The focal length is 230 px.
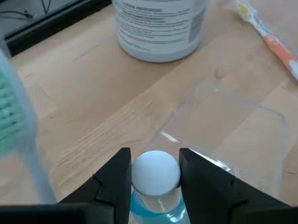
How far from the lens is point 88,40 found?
0.299 m

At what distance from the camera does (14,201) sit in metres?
0.183

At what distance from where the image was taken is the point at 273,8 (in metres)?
0.329

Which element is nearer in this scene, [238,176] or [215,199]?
[215,199]

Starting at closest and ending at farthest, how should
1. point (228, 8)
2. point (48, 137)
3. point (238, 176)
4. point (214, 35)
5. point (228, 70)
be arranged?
point (238, 176), point (48, 137), point (228, 70), point (214, 35), point (228, 8)

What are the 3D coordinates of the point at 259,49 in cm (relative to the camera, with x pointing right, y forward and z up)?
(13.0, 28.3, 7.3)

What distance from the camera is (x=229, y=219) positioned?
0.202 ft

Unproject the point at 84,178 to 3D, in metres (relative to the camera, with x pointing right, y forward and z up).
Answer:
(-0.055, 0.195, -0.057)

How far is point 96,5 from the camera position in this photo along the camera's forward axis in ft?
1.092

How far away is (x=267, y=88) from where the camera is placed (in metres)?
0.250

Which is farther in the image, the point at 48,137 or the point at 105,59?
the point at 105,59

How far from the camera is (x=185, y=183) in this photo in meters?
0.096

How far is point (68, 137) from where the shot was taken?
0.218 m

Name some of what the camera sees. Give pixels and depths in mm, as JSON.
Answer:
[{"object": "white cap", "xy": [155, 172], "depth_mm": 98}]

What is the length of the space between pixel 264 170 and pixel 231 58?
0.134 meters

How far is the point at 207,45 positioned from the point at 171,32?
7.1 centimetres

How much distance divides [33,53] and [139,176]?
10.13 inches

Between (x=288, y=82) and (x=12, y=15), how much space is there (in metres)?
2.145
